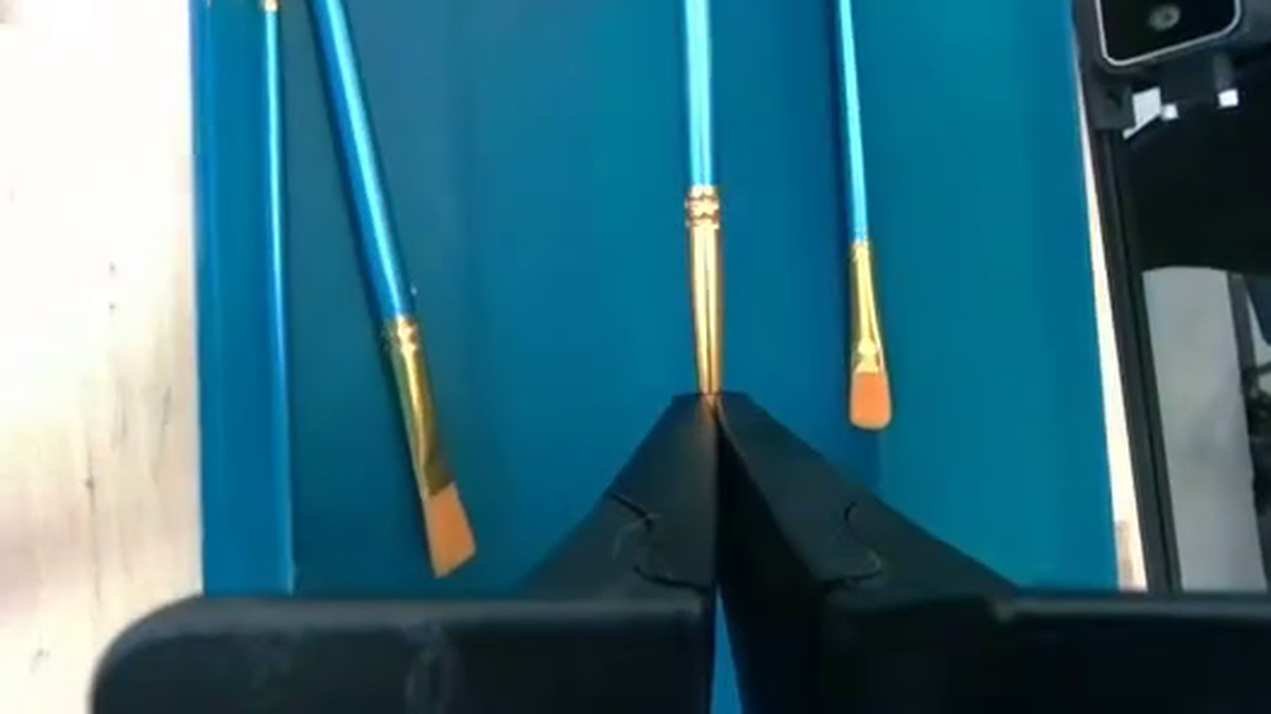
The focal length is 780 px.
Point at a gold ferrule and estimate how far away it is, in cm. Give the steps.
Location: (403, 348)
Opposite edges: (397, 320), (437, 491)
Span in the image = sqrt((437 - 397)^2 + (491 - 320)^2) = 176 px
Real span: about 3.9 cm
Distance from the camera = focal length * real span / span in the image = 780 * 3.9 / 176 = 17.3 cm
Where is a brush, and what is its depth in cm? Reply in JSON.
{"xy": [452, 546], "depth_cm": 17.6}
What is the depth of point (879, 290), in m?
0.232
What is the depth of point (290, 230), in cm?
16.7
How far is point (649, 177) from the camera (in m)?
0.208
